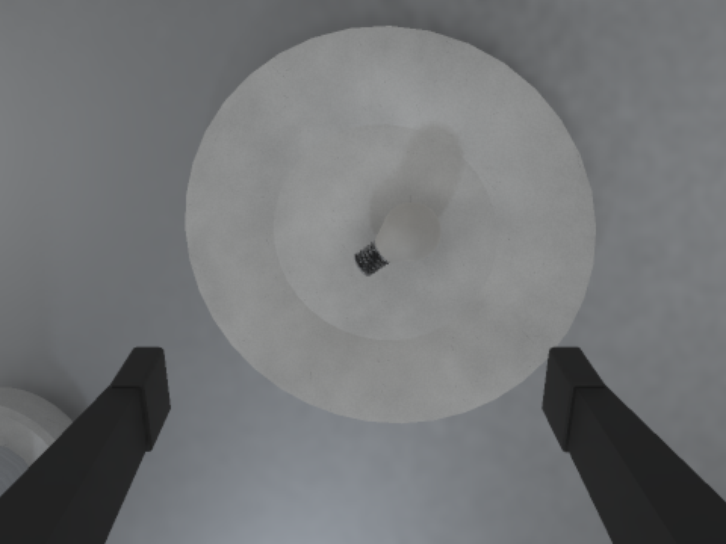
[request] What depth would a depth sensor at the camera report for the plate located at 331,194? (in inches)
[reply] approx. 11.2 inches
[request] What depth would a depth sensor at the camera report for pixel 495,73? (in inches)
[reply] approx. 9.7 inches
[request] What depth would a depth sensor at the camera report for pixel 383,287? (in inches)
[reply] approx. 11.6 inches
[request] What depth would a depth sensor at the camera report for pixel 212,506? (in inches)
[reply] approx. 14.2 inches
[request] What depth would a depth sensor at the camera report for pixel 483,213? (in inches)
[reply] approx. 10.9 inches
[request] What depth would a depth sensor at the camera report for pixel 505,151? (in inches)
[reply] approx. 10.2 inches
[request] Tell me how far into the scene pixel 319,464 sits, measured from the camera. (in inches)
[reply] approx. 13.4 inches
